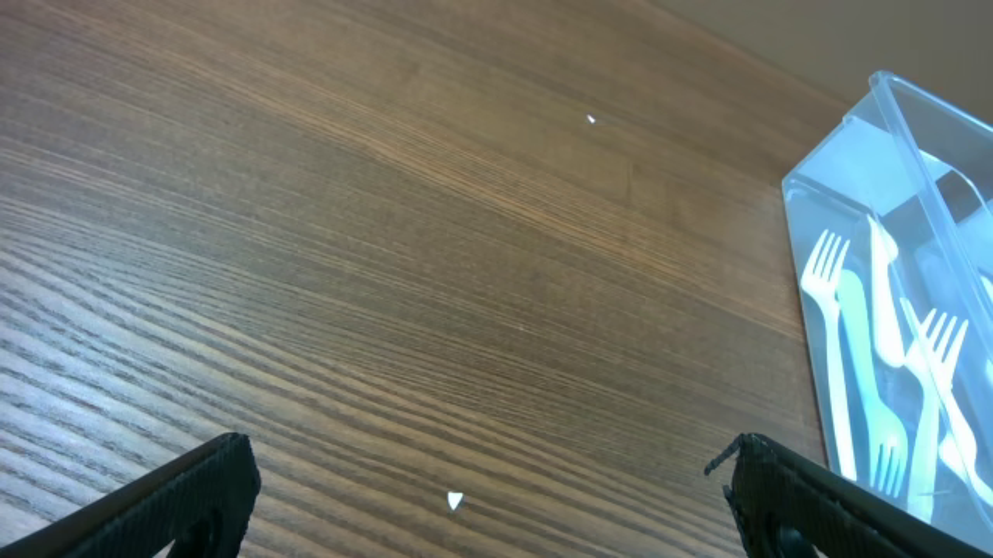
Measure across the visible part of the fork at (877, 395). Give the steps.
Real size ≈ 12.7 cm
Edge pixels: (857, 276), (894, 496)
Size in pixels = √((894 − 857)² + (496 − 276)²) = 223 px
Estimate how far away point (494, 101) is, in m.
0.342
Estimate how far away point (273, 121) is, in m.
0.266
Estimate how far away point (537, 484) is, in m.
0.209
